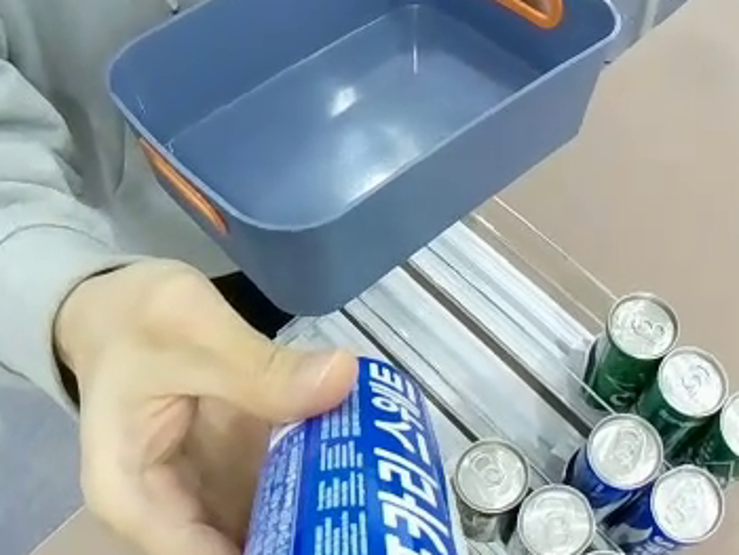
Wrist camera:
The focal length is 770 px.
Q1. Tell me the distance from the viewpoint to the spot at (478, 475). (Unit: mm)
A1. about 491mm

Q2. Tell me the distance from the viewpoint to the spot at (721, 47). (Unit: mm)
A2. about 828mm

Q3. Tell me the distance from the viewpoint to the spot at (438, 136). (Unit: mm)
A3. about 509mm

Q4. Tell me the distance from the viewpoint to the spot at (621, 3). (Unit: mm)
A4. about 2145mm

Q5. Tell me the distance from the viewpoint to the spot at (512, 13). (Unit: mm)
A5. about 504mm

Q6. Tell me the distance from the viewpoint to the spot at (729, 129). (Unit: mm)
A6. about 765mm

